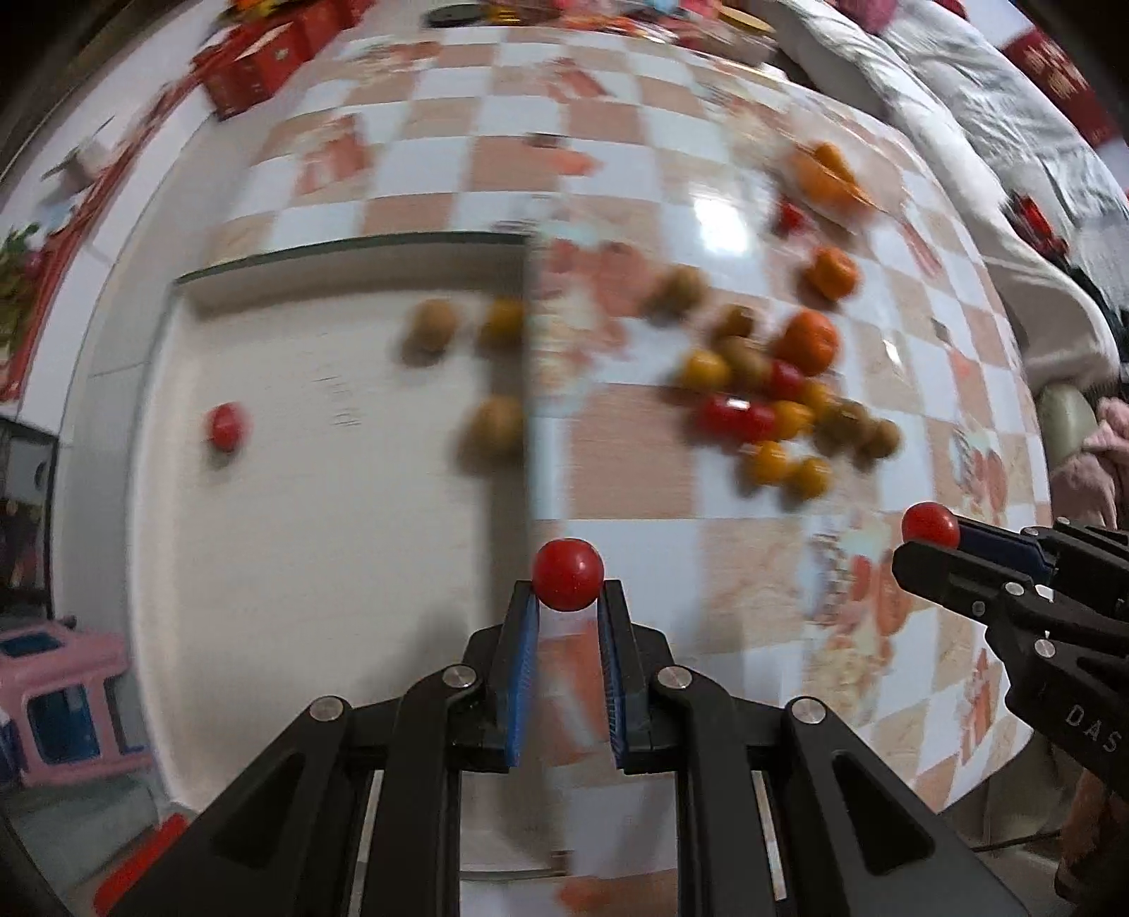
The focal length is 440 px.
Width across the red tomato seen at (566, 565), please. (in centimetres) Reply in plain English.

The red tomato seen at (566, 565) has a width of 1.9 centimetres.

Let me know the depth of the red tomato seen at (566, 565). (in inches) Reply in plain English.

From the lens, the red tomato seen at (566, 565) is about 4.4 inches away.

